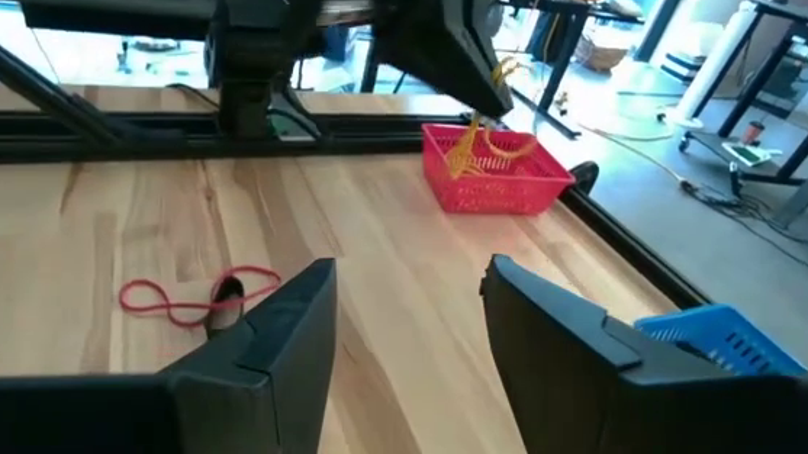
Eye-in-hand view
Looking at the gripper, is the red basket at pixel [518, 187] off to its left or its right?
Right
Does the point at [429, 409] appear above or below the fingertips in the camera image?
Below
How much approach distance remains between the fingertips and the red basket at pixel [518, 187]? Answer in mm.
~385 millimeters
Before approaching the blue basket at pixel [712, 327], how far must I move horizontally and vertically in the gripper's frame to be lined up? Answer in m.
0.27 meters right / 0.18 meters down
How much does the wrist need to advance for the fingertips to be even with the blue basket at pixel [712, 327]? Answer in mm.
~223 millimeters
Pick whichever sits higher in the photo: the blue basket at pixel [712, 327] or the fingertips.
The fingertips
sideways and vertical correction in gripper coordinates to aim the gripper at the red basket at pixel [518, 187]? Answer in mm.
148 millimeters right / 115 millimeters down
